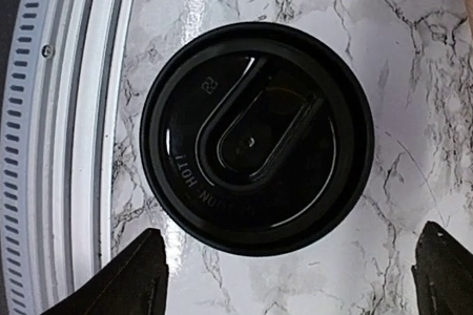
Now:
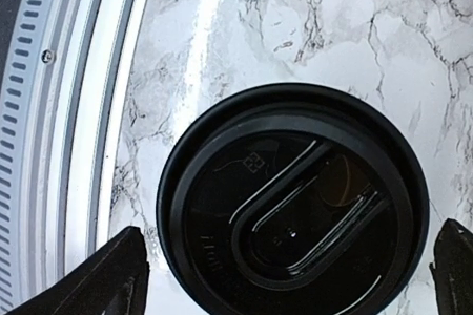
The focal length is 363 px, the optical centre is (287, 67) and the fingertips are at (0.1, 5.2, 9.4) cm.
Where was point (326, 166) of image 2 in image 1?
[269, 81]
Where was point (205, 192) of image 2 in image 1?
[174, 118]
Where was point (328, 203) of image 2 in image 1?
[277, 112]
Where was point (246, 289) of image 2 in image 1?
[219, 198]
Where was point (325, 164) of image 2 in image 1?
[268, 79]
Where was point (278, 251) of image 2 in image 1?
[242, 161]
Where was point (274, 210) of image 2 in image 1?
[233, 124]
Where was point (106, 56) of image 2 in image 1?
[101, 43]
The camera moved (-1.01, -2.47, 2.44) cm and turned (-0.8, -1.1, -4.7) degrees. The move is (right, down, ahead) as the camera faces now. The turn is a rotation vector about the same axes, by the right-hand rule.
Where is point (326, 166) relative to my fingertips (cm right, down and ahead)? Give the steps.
Same point in image 1: (269, 81)
Lens distortion: small
Without the rotation = (269, 81) rotated by (0.8, 1.1, 4.7) degrees = (275, 75)
Disparity in y = 75 - 166 = -91 px
Pixels from centre = 75 - 67 = 8 px
Depth = (focal length × move down - pixels from centre × move ahead) / disparity = (363 × (-2.47) - 8 × 2.44) / (-91) = (-896.61 - 19.52) / (-91) = -916.13 / (-91) = 10.1 cm
Right of the camera = (x - centre x) × depth / focal length = (326 - 287) × 10.1 / 363 = 1.1 cm
Down from the camera = (y - centre y) × depth / focal length = (166 - 67) × 10.1 / 363 = 2.8 cm
Offset = (right, down, depth) - fingertips = (1.1, 2.8, 10.1) - (0.1, 5.2, 9.4) = (1.0, -2.4, 0.7) cm
Between the fingers? no
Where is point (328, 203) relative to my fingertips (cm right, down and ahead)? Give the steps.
Same point in image 1: (277, 112)
Lens distortion: small
Without the rotation = (277, 112) rotated by (0.8, 1.1, 4.7) degrees = (281, 106)
Disparity in y = 106 - 203 = -97 px
Pixels from centre = 106 - 67 = 39 px
Depth = (focal length × move down - pixels from centre × move ahead) / disparity = (363 × (-2.47) - 39 × 2.44) / (-97) = (-896.61 - 95.16) / (-97) = -991.77 / (-97) = 10.2 cm
Right of the camera ≈ 1.2 cm
Down from the camera ≈ 4.0 cm
Offset = (right, down, depth) - fingertips = (1.2, 4.0, 10.2) - (0.1, 5.2, 9.4) = (1.1, -1.2, 0.8) cm
Between the fingers? maybe
